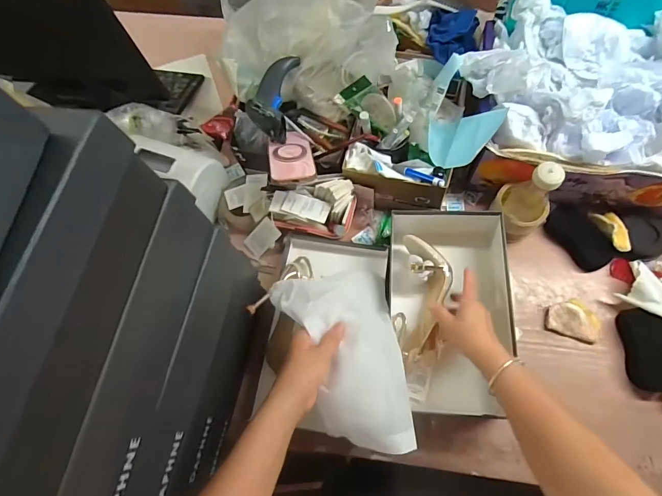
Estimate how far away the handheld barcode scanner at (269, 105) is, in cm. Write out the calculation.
Endpoints: (291, 56), (274, 142)
Actual size ≈ 15.6 cm
Apparent size = √((291 - 274)² + (142 - 56)²) = 88 px
Focal length ≈ 370 px
Depth = focal length · actual size / apparent size = 370 · 15.6 / 88 = 65.6 cm
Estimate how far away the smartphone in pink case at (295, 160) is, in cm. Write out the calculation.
Endpoints: (291, 130), (291, 182)
Actual size ≈ 8.8 cm
Apparent size = 182 - 130 = 52 px
Depth = focal length · actual size / apparent size = 370 · 8.8 / 52 = 62.6 cm
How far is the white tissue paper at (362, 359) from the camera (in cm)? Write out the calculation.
Endpoints: (333, 274), (386, 454)
Actual size ≈ 24.8 cm
Apparent size = √((386 - 333)² + (454 - 274)²) = 188 px
Depth = focal length · actual size / apparent size = 370 · 24.8 / 188 = 48.8 cm
